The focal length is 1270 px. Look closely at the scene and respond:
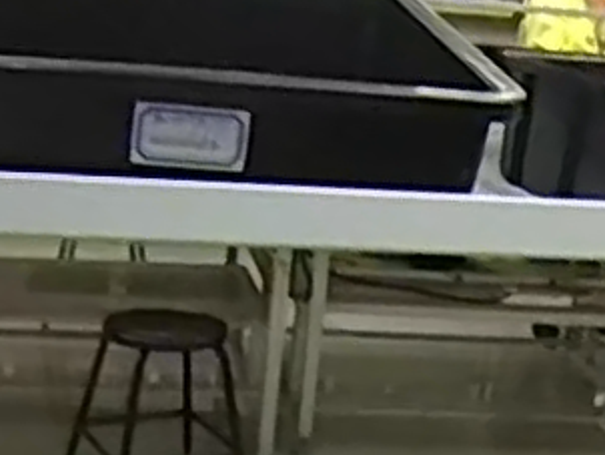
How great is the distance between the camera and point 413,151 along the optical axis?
619 mm

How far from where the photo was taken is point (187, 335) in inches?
109.76

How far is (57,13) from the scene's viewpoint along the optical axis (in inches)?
37.77

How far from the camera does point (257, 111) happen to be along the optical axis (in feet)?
1.927

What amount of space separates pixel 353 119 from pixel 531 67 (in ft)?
0.609

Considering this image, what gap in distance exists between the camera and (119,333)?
2880 millimetres

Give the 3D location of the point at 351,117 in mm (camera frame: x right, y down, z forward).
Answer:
(23, -52, 605)

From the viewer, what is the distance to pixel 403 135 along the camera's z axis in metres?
0.615

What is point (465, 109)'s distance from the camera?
0.611m

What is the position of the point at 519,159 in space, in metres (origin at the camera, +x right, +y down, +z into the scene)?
(0.134, -0.042, 0.785)

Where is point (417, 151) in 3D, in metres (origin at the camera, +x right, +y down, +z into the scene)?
(0.056, -0.037, 0.619)

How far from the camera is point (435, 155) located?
61.8 centimetres

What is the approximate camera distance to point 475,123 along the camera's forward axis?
60.8 centimetres
